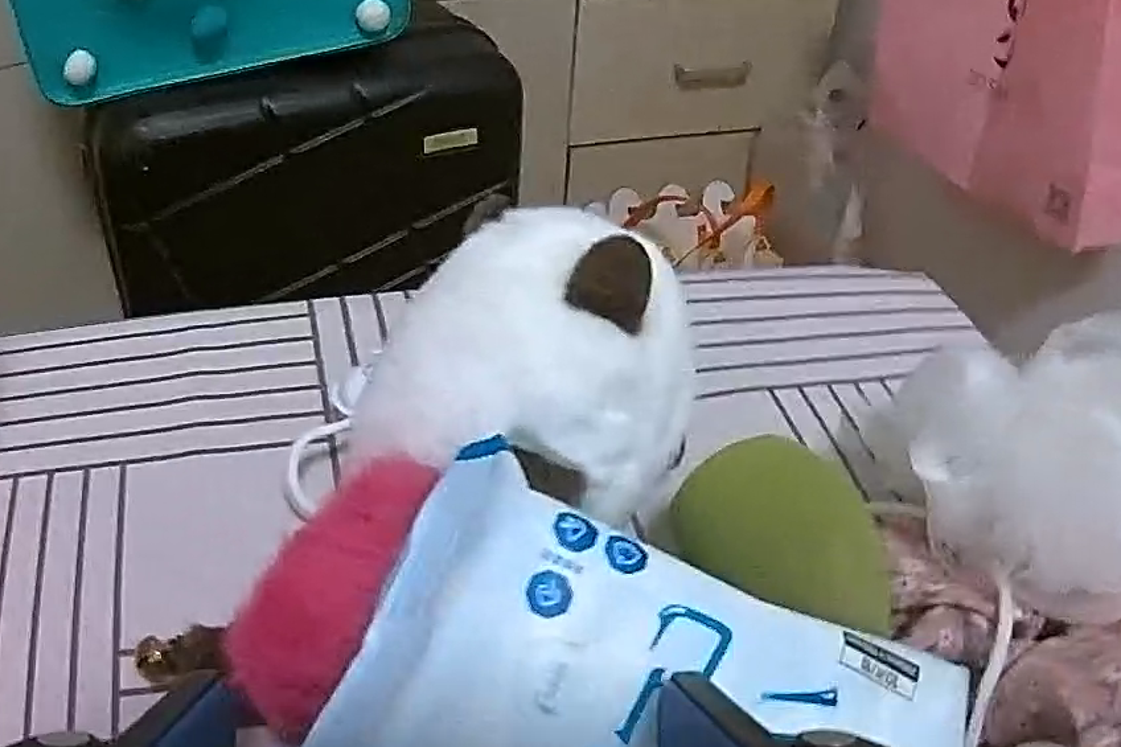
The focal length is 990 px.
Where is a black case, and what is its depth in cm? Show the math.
Location: (333, 172)
Endpoints: (109, 244), (521, 105)
Size in the image = √((521 − 109)² + (244 − 105)²) = 435 px
Actual size ≈ 35.5 cm
Depth = focal length × actual size / size in the image = 990 × 35.5 / 435 = 80.8 cm
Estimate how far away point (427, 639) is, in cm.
15.3
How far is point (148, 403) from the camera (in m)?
0.27
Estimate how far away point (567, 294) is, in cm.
19.3
